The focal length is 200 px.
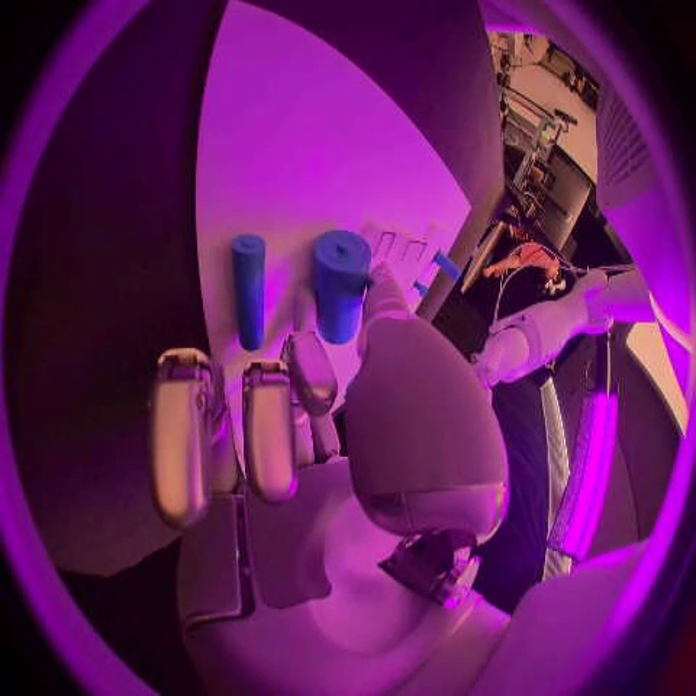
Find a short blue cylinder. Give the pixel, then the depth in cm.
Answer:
(341, 283), 10.5 cm

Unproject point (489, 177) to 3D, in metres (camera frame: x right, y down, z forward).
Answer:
(0.290, -0.269, 0.270)

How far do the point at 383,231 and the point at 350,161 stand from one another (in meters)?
0.066

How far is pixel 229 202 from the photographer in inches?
2.48

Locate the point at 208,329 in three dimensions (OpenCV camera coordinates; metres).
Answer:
(-0.073, -0.007, 0.090)

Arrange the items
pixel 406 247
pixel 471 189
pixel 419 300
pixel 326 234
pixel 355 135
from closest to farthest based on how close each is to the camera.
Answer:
pixel 355 135, pixel 326 234, pixel 406 247, pixel 471 189, pixel 419 300

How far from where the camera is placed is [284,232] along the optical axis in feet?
0.300

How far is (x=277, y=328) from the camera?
13.1 centimetres

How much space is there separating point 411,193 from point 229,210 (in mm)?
142

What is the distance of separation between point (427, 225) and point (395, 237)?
0.296 ft

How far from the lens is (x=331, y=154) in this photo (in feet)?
0.260

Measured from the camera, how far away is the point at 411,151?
11.0cm

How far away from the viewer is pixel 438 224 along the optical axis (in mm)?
216

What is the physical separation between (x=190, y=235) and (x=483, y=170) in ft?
1.306

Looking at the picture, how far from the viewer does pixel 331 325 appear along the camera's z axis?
0.130m

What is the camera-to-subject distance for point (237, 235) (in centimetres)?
7.4

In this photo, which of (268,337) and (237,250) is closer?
(237,250)

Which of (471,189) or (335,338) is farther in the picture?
(471,189)
